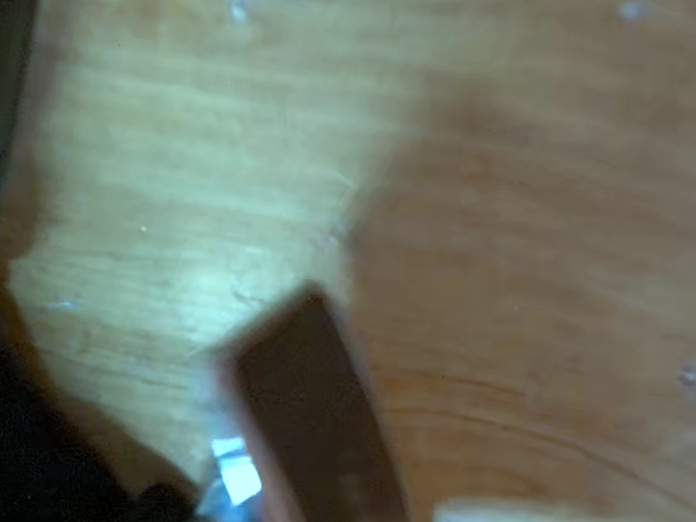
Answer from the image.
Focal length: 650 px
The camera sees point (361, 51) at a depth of 10.3 centimetres.
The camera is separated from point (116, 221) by 11.4 centimetres.
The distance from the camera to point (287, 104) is 10.6 centimetres.
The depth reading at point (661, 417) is 10.4 centimetres.
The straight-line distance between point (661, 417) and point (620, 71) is 4.9 centimetres.
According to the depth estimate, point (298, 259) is 11.0 centimetres from the camera.
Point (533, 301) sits 10.5 centimetres from the camera.
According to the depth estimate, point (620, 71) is 9.8 centimetres from the camera.
